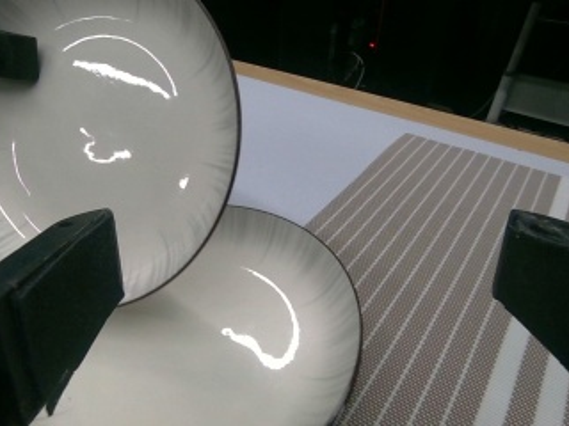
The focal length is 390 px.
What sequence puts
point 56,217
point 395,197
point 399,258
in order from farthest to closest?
point 395,197, point 399,258, point 56,217

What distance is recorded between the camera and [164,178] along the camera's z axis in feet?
0.65

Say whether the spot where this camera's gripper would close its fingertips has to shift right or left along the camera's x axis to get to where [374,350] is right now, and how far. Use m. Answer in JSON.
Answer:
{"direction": "right", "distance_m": 0.044}

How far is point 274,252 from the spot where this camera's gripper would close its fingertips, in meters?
0.14

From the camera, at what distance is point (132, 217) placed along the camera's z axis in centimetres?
20.2

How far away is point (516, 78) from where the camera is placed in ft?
4.72

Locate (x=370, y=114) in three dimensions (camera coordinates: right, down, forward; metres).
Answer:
(0.103, -0.118, 0.464)

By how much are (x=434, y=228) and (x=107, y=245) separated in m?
0.27

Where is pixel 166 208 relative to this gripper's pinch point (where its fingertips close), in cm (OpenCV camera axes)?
(-6.6, -0.9, 8.3)

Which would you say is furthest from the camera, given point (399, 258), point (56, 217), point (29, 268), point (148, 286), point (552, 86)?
point (552, 86)

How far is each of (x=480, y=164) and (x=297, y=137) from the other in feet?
0.60

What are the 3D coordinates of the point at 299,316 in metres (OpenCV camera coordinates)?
(0.009, 0.060, 0.223)

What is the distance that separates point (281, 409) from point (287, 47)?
175.3cm

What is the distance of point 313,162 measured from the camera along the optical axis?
0.38 m

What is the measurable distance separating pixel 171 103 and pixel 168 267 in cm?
8.4

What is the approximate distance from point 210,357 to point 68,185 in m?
0.12

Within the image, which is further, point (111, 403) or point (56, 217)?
point (56, 217)

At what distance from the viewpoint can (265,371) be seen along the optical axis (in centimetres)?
20.3

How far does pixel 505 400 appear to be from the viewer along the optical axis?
19.6 centimetres

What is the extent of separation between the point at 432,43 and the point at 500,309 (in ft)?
4.92

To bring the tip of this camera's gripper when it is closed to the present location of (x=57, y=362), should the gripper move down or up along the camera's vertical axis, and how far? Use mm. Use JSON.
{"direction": "down", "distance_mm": 20}

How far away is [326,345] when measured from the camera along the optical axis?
0.20 m

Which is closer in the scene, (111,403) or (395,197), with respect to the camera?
(111,403)

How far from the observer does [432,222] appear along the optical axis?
0.30m

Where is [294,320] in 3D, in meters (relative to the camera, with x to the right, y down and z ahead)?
(0.006, 0.062, 0.223)

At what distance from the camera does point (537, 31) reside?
4.398 feet

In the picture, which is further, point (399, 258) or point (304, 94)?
point (304, 94)
